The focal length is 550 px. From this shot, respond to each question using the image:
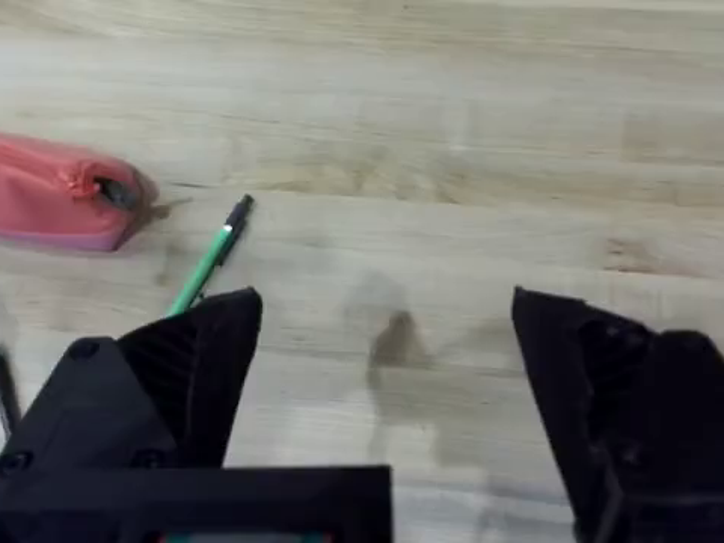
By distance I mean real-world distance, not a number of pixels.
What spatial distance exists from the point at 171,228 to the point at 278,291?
112 mm

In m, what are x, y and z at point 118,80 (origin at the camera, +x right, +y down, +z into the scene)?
(-0.223, -0.175, 0.512)

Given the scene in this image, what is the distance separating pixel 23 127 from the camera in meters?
0.52

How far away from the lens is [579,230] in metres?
0.43

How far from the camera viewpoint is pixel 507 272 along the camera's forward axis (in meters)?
0.44

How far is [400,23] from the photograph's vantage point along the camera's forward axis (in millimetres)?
484

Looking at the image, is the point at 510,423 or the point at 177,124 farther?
the point at 177,124

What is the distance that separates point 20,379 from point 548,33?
1.761ft

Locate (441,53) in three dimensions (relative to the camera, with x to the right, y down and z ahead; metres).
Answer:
(0.069, -0.190, 0.475)

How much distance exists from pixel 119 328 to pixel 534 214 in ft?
1.18

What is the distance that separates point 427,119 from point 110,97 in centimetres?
29.0

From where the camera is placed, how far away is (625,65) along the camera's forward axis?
0.45 metres

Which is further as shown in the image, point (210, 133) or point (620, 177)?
point (210, 133)

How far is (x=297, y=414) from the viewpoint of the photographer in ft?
1.45

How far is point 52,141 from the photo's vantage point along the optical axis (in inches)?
20.11

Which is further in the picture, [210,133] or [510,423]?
[210,133]

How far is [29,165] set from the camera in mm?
412
